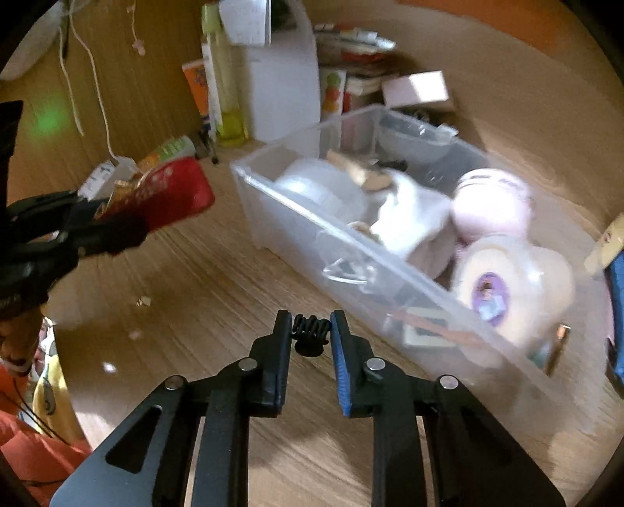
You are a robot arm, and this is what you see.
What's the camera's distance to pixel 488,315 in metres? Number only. 0.093
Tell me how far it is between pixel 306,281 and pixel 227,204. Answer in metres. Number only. 0.119
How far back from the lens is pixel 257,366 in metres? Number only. 0.076
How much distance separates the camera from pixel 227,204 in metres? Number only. 0.224
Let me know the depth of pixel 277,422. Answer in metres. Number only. 0.112
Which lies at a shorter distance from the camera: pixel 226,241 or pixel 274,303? pixel 274,303
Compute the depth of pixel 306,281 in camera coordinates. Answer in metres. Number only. 0.169
